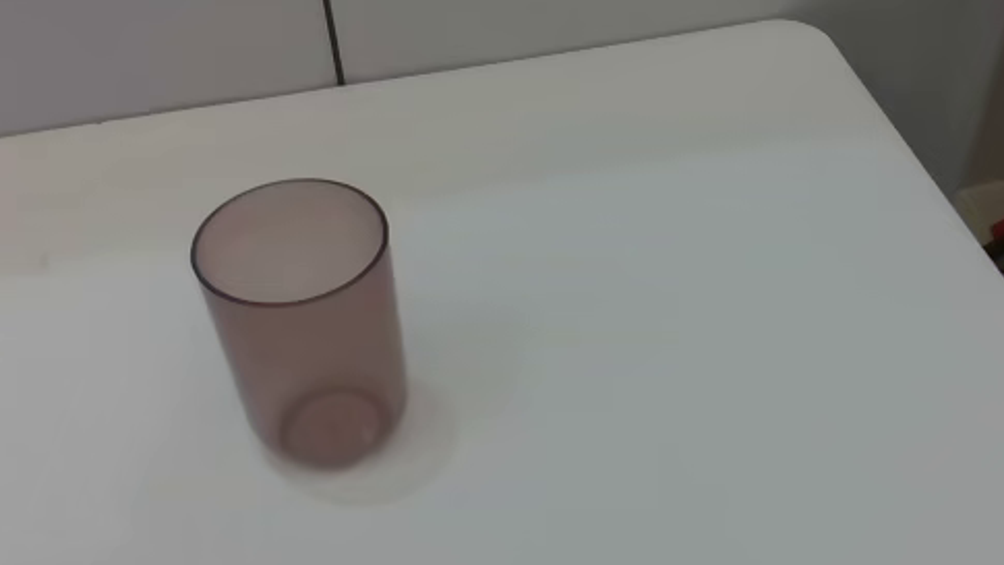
the pinkish-mauve cup width = 2.5 in
real length of the pinkish-mauve cup = 4.3 in
